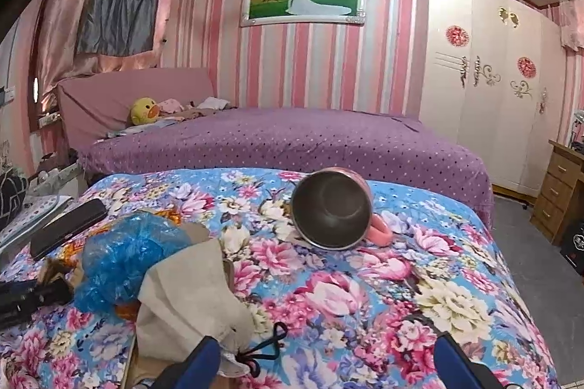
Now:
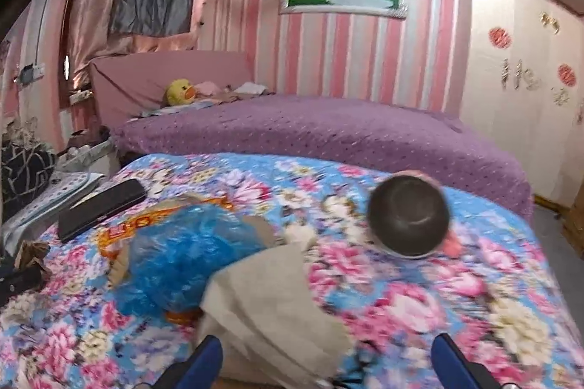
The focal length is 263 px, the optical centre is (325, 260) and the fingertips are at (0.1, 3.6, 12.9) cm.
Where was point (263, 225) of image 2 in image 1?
[199, 229]
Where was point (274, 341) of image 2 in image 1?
[191, 323]
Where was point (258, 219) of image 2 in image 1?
[196, 225]
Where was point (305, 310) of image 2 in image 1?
[219, 295]
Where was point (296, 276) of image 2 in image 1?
[215, 268]
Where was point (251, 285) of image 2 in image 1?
[175, 277]
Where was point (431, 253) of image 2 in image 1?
[357, 242]
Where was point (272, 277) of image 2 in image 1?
[193, 269]
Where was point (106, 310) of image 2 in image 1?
[71, 314]
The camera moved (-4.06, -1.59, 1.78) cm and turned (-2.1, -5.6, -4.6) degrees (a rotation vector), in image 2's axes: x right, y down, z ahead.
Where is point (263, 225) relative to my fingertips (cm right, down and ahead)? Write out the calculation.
Same point in image 1: (199, 229)
Lens distortion: too large to triangulate
Estimated depth: about 22.5 cm
Right of the camera: about -5.5 cm
Down from the camera: about -3.1 cm
Offset = (right, down, depth) - fingertips = (-5.5, -3.1, 22.5) - (0.1, 3.6, 12.9) = (-5.6, -6.7, 9.6) cm
Between the fingers? no
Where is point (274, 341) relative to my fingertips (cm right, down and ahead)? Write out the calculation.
Same point in image 1: (191, 323)
Lens distortion: too large to triangulate
Estimated depth: about 12.0 cm
Right of the camera: about -2.4 cm
Down from the camera: about 3.9 cm
Offset = (right, down, depth) - fingertips = (-2.4, 3.9, 12.0) - (0.1, 3.6, 12.9) = (-2.5, 0.3, -0.9) cm
Between the fingers? maybe
